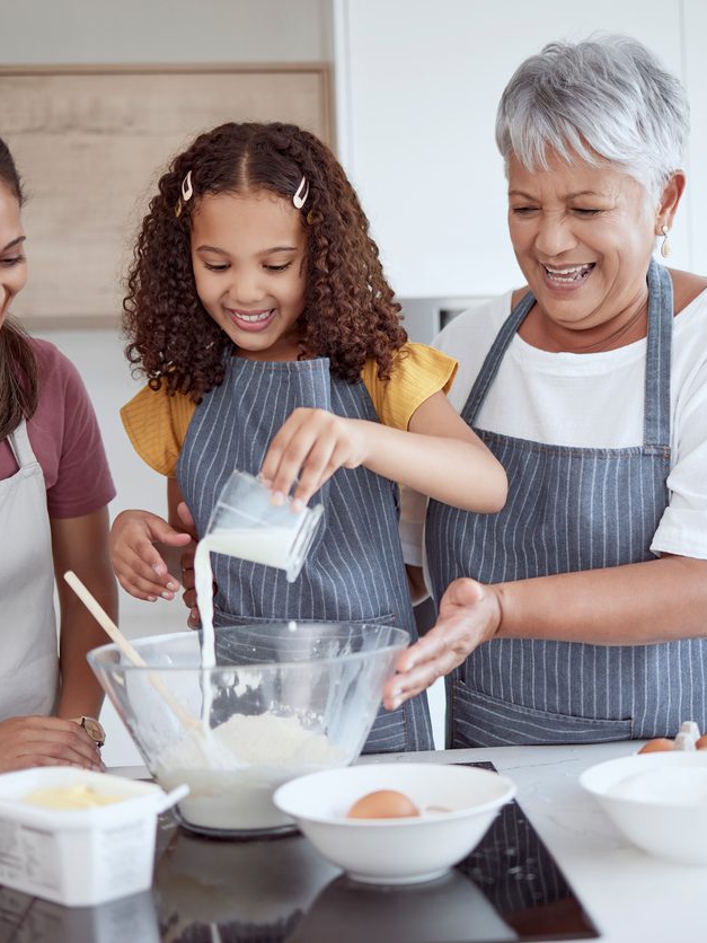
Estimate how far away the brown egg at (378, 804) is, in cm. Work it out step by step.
Endpoints: (348, 810), (419, 810)
Actual span ≈ 4.9 cm
Span in the image = 419 − 348 = 71 px
Focal length ≈ 1260 px
Distance = focal length × actual span ÷ span in the image = 1260 × 4.9 ÷ 71 = 87.0 cm
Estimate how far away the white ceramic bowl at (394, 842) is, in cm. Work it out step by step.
Endpoints: (273, 797), (514, 795)
Actual span ≈ 16.7 cm
Span in the image = √((514 − 273)² + (797 − 795)²) = 241 px
Distance = focal length × actual span ÷ span in the image = 1260 × 16.7 ÷ 241 = 87.3 cm
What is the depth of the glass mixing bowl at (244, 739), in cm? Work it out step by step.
Endpoints: (88, 658), (409, 642)
Actual span ≈ 24.9 cm
Span in the image = √((409 − 88)² + (658 − 642)²) = 321 px
Distance = focal length × actual span ÷ span in the image = 1260 × 24.9 ÷ 321 = 97.7 cm
